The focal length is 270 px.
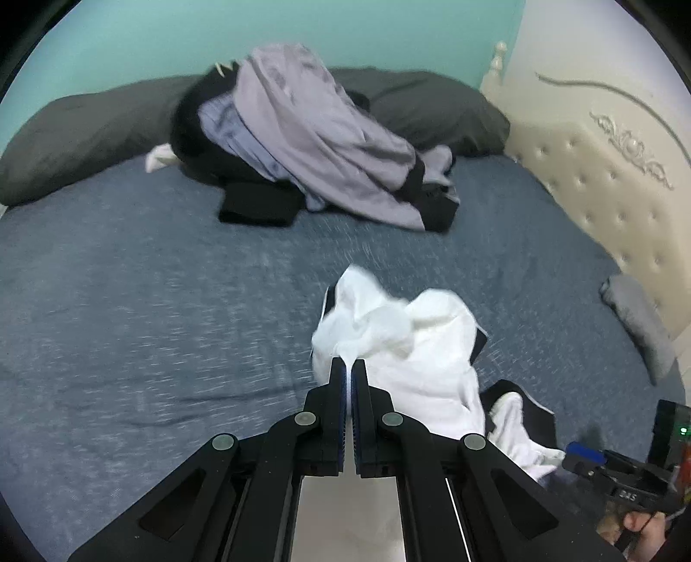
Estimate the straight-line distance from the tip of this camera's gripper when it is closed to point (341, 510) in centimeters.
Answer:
14.0

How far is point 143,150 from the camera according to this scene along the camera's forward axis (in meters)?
0.431

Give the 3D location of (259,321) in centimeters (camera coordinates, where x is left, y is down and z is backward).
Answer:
(9.1, 2.8, -26.4)

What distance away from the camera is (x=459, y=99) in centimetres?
67.1

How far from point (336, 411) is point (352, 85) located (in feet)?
2.622

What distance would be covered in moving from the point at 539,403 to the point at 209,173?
62.4 cm

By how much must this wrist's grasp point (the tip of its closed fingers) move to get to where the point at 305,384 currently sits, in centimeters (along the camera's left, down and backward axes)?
(3.7, 4.7, -10.0)

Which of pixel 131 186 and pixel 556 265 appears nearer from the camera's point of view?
pixel 131 186

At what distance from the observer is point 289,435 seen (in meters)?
0.068

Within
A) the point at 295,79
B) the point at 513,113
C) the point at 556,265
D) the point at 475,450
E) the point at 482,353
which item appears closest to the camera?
the point at 475,450

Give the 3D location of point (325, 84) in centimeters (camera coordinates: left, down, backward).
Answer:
(4.7, -45.5, -44.7)

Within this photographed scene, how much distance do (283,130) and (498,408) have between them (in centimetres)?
46.6

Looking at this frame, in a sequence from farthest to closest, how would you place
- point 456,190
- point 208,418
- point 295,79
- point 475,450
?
point 456,190, point 295,79, point 208,418, point 475,450

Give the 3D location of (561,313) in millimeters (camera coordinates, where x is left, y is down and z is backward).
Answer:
(-396, 35, -378)

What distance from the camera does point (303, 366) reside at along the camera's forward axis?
0.795 feet

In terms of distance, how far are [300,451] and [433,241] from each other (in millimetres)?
411

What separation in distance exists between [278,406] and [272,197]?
29.6 centimetres

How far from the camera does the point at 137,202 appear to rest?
1.151 ft

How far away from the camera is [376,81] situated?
24.28 inches

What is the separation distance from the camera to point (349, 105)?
0.443m

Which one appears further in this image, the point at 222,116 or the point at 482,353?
the point at 222,116

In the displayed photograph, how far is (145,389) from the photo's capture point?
0.608ft

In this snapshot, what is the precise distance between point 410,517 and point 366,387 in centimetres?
5.7

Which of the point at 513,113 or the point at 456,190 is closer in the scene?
the point at 456,190

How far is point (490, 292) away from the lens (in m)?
0.367

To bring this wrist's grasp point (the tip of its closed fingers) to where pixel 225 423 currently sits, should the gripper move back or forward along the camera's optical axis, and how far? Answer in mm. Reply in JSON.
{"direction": "forward", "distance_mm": 60}

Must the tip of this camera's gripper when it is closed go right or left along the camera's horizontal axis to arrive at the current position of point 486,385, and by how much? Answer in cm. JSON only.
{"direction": "right", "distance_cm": 15.8}
